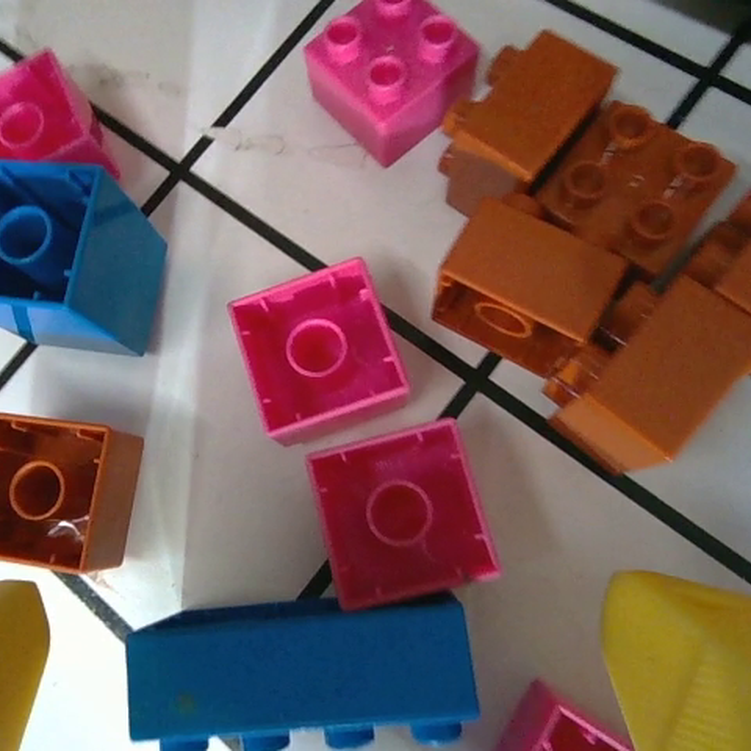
How much distance separates the camera from the long blue brick (inches)? Answer in JSON.
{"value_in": 4.4}
Give the two-axis move, ignoring depth, that centers the gripper on the long blue brick. Answer in inches. Answer in JSON. Count right and up as positive.
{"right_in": -0.1, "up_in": -1.0}
